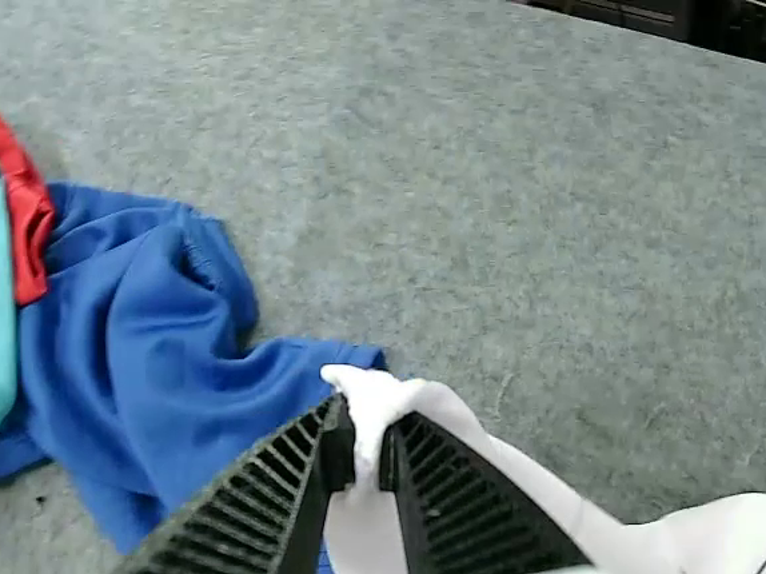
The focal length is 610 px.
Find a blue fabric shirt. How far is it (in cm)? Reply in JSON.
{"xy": [144, 397], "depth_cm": 27.9}
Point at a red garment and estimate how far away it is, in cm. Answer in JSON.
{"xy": [28, 206], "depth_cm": 32.3}
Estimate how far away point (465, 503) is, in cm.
9.7
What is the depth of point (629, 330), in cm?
32.3
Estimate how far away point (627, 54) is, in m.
0.394
